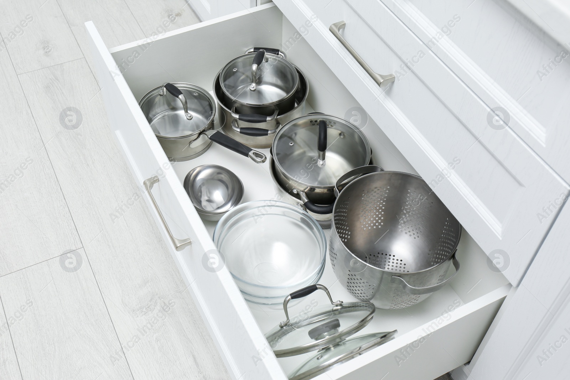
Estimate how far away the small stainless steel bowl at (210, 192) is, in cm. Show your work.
Endpoints: (195, 167), (229, 210)
Actual size ≈ 13.0 cm
Size in pixels = √((229 − 195)² + (210 − 167)²) = 55 px
Focal length ≈ 490 px
Depth = focal length × actual size ÷ size in pixels = 490 × 13.0 ÷ 55 = 115.8 cm
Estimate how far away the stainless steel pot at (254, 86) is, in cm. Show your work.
Endpoints: (219, 81), (299, 81)
Actual size ≈ 20.8 cm
Size in pixels = 299 − 219 = 80 px
Depth = focal length × actual size ÷ size in pixels = 490 × 20.8 ÷ 80 = 127.4 cm
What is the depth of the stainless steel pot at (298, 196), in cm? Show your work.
Endpoints: (269, 172), (331, 225)
Actual size ≈ 18.7 cm
Size in pixels = √((331 − 269)² + (225 − 172)²) = 82 px
Depth = focal length × actual size ÷ size in pixels = 490 × 18.7 ÷ 82 = 111.7 cm
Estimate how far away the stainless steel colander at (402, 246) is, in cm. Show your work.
Endpoints: (392, 171), (392, 309)
Actual size ≈ 28.9 cm
Size in pixels = 309 − 171 = 138 px
Depth = focal length × actual size ÷ size in pixels = 490 × 28.9 ÷ 138 = 102.6 cm
